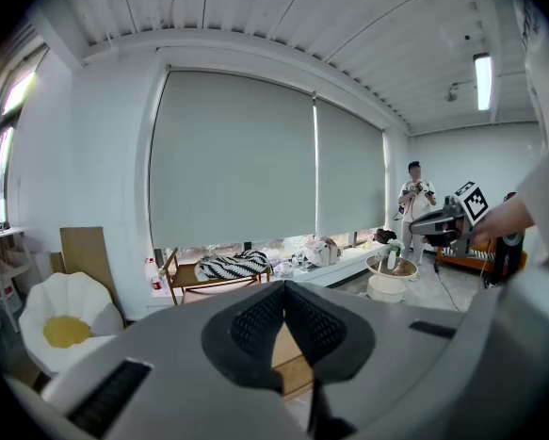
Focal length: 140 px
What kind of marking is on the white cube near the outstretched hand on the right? A black-and-white square fiducial marker
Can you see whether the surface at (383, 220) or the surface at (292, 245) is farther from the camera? the surface at (383, 220)
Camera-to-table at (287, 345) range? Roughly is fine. 0.6 m
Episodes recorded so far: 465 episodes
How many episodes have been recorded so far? So far, 465 episodes have been recorded.
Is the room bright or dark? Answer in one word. Bright
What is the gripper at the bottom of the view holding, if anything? Nothing, as far as can be seen
